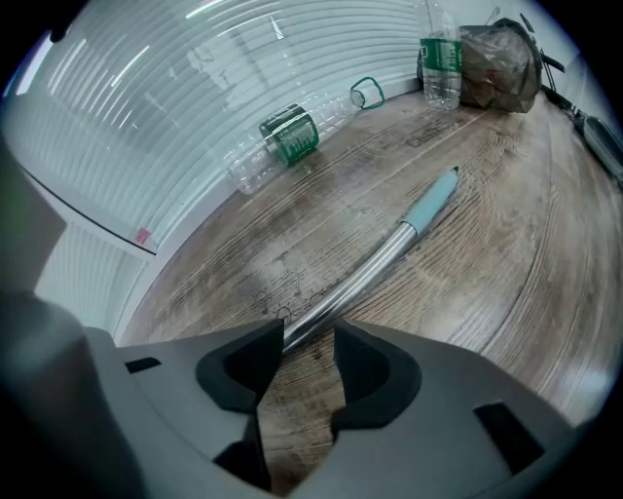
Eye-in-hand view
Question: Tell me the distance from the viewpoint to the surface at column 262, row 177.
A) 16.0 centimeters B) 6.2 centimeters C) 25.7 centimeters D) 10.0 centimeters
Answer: C

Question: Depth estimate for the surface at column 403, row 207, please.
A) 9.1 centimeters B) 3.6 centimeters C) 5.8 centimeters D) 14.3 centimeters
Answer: D

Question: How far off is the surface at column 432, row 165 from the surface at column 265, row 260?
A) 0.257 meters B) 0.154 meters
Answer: A

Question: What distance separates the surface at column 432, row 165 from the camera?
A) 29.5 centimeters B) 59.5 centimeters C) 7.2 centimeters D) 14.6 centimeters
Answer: D

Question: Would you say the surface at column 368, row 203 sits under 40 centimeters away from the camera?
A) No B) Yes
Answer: B

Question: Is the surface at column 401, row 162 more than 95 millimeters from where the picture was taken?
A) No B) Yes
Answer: B

